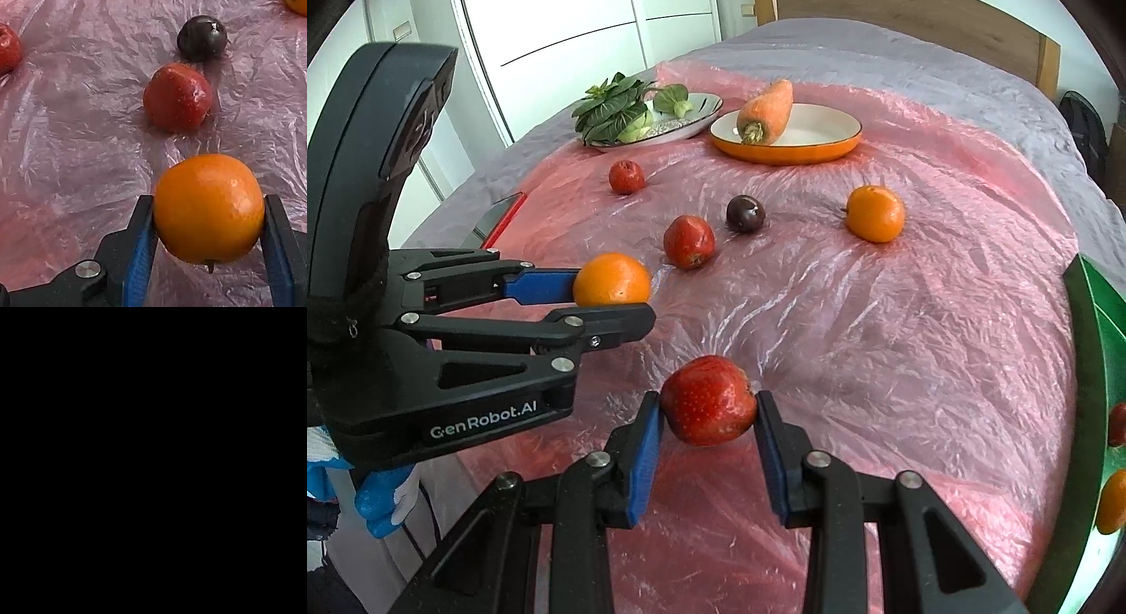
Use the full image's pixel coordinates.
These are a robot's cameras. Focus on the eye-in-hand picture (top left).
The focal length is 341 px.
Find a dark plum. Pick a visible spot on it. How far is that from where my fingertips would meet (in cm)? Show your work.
Where the fingertips would meet: pixel (204, 206), depth ≈ 13.1 cm
Dark plum: pixel (202, 37), depth ≈ 18.2 cm
Ahead = object depth − fingertip depth = 18.2 − 13.1 = 5.1 cm
Right of the fingertips ≈ -0.1 cm
Down from the fingertips ≈ -7.8 cm
Total distance = √(ahead² + right² + down²) = √(5.1² + (-0.1)² + (-7.8)²) = 9.3 cm
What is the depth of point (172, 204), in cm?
10.1
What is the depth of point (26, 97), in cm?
17.0
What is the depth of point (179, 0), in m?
0.22
